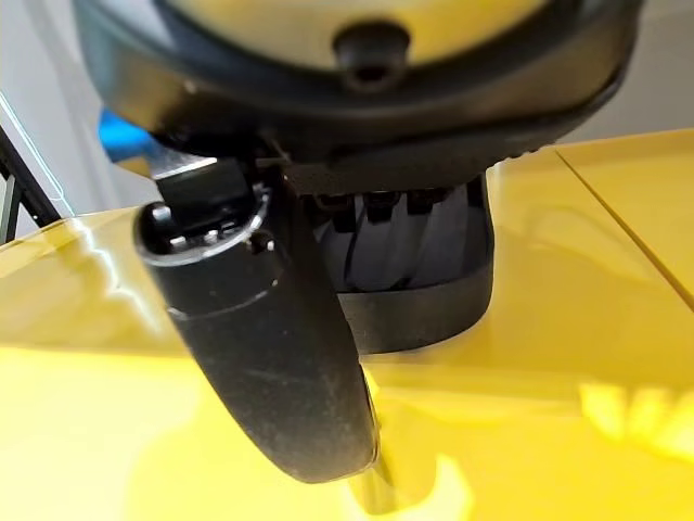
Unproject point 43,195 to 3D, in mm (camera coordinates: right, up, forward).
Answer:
(-688, 171, 744)

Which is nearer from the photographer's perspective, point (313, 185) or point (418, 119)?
point (418, 119)

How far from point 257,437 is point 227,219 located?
4.7cm

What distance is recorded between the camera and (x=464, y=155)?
62 mm

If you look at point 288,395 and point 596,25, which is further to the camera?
point 288,395

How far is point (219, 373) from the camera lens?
0.202 ft

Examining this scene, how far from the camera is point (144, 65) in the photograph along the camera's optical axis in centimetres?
4.4

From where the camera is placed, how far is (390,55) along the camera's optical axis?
0.044 meters

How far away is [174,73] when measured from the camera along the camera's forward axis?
44mm

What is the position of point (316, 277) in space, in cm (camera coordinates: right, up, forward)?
(-0.6, -0.1, 6.5)

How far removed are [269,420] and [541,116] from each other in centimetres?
7.5

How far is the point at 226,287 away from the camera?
0.054 metres

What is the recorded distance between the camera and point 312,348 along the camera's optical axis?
0.204ft

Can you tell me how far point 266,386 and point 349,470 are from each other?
0.035 m

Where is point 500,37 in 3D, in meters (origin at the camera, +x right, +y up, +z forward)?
(0.021, 0.031, 0.044)

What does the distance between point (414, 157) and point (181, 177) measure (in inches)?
1.60

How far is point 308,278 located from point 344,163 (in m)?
0.023

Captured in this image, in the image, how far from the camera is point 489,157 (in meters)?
0.063

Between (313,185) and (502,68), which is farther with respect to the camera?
(313,185)

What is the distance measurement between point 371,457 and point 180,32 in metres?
0.092

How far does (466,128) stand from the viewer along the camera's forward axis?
0.054m
